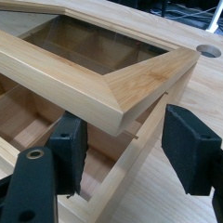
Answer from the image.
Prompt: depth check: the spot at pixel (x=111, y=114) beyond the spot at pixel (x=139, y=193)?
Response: no

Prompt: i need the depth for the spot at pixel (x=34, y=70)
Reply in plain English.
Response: The spot at pixel (x=34, y=70) lies at roughly 92 mm from the camera.

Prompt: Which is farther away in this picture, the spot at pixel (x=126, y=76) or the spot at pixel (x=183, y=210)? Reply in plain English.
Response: Of the spot at pixel (x=126, y=76) and the spot at pixel (x=183, y=210), the one sitting further away is the spot at pixel (x=183, y=210).

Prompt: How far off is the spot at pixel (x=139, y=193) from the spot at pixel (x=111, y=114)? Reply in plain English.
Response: The spot at pixel (x=111, y=114) and the spot at pixel (x=139, y=193) sit about 167 mm from each other.

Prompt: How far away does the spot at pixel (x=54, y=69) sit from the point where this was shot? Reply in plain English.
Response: In this image, the depth of the spot at pixel (x=54, y=69) is roughly 95 mm.

